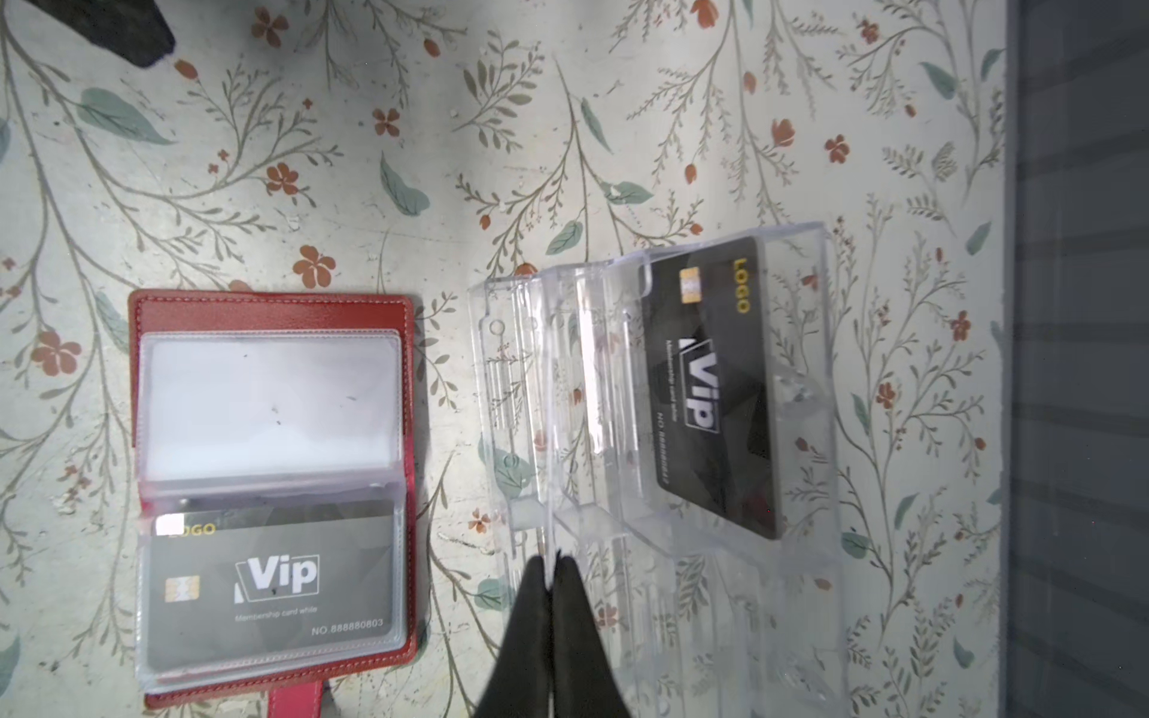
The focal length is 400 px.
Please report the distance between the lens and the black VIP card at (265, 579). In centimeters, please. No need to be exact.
16

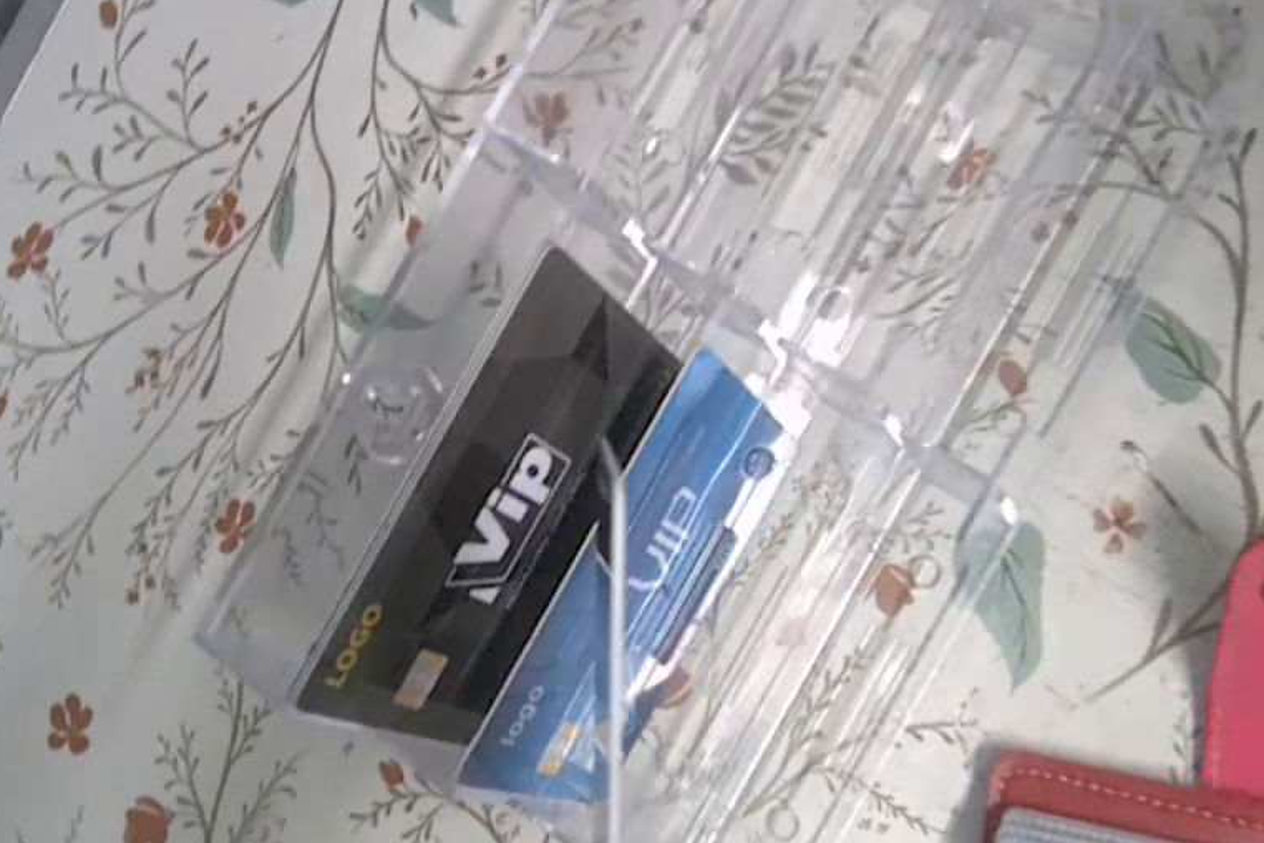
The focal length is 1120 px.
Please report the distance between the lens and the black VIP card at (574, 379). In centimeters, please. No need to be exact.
21

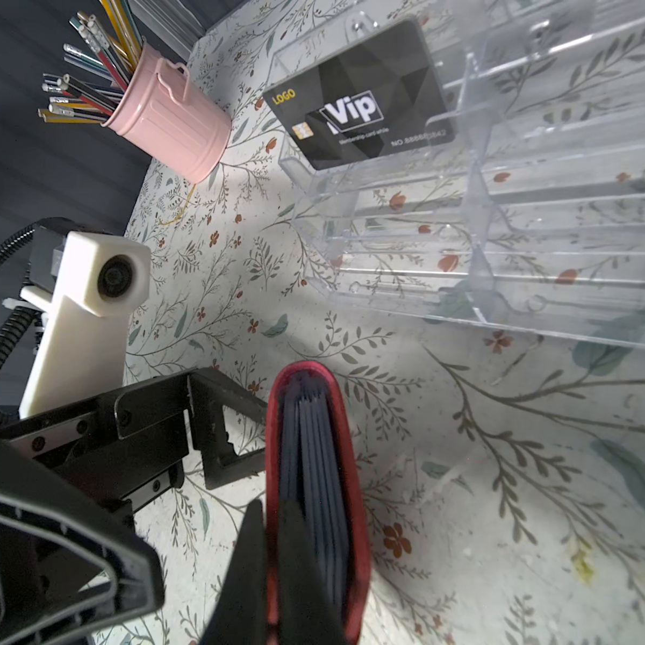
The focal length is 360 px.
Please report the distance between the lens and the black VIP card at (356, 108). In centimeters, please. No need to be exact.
17

